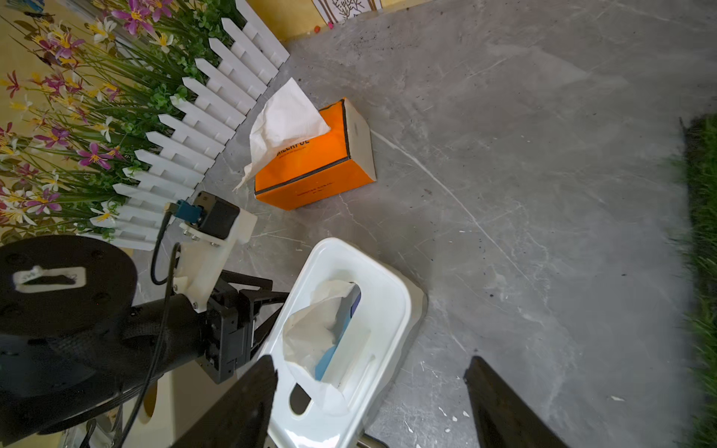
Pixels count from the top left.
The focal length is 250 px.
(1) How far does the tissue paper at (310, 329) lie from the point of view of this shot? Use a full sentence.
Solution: In camera coordinates, the tissue paper at (310, 329) has a depth of 228 mm.
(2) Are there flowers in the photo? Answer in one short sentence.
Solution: Yes, there are flowers in the photo.
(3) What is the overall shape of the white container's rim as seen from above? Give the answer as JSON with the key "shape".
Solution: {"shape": "rounded rectangle"}
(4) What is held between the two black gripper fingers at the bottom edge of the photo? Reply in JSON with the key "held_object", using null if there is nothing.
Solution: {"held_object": null}
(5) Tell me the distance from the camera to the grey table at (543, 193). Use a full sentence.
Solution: The range from the camera to the grey table at (543, 193) is 276 mm.
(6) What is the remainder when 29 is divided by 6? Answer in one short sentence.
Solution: The remainder is 5.
